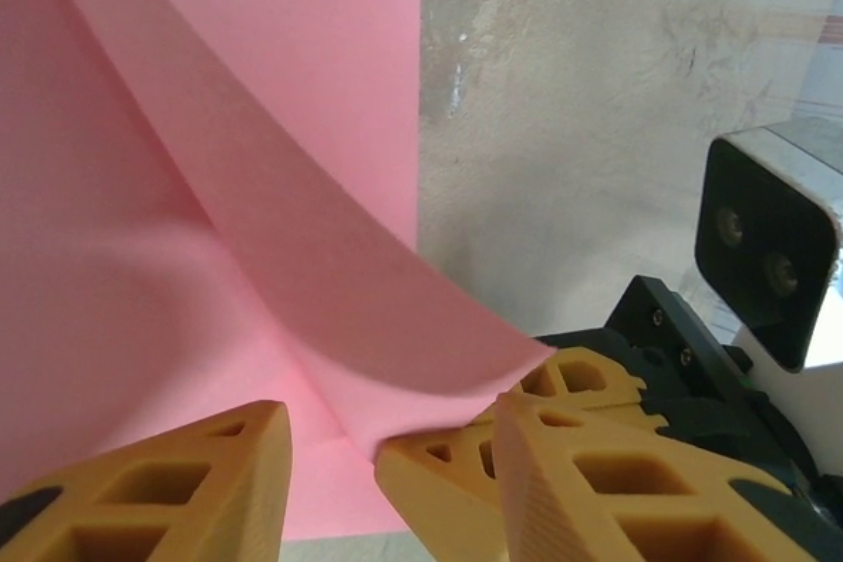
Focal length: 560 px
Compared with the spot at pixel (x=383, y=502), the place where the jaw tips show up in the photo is higher.
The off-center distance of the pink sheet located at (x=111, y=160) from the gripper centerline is 0.04m left.
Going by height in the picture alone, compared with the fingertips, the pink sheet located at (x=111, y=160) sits higher.
